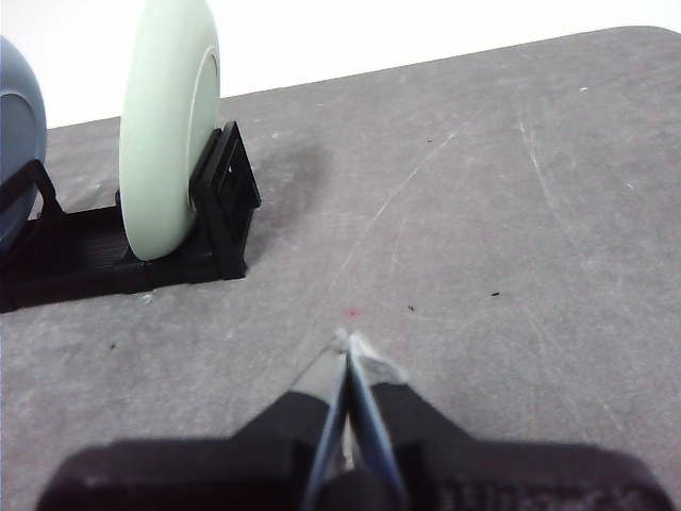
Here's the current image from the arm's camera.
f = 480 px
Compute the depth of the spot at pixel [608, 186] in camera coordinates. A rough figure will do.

14 inches

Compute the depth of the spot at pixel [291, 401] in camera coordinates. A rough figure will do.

4 inches

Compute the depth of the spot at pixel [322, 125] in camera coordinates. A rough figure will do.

23 inches

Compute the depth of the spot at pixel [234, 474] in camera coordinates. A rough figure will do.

2 inches

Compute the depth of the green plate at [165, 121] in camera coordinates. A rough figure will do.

10 inches

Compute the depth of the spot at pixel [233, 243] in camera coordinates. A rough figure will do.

14 inches

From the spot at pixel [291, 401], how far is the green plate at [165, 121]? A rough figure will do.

9 inches

